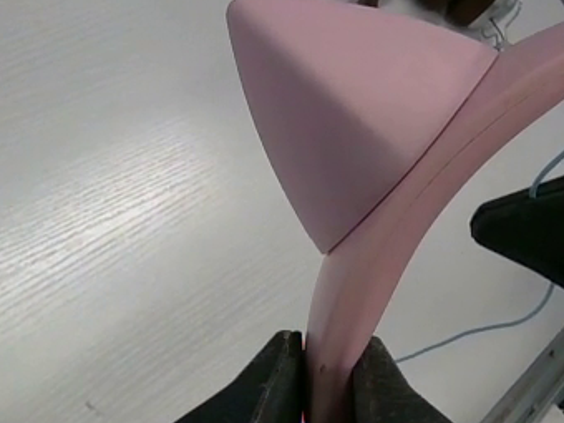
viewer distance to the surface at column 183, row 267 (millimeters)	451
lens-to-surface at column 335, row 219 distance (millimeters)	124
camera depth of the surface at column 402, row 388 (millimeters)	103
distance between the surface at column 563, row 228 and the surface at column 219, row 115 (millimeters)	315
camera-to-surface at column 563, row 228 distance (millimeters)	246
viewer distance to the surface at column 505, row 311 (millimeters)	543
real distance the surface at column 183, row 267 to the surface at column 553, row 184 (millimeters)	268
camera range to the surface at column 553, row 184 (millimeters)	254
